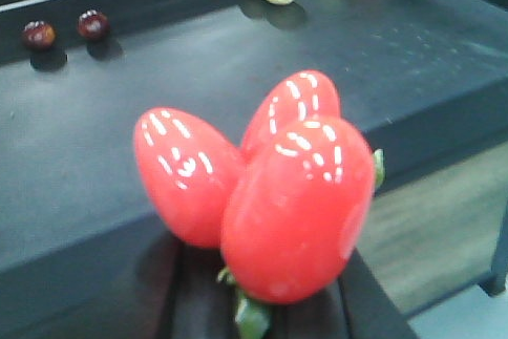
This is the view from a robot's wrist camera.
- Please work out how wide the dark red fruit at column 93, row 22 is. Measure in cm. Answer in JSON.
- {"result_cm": 6}
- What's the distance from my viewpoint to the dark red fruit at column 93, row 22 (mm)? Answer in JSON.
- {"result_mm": 1042}
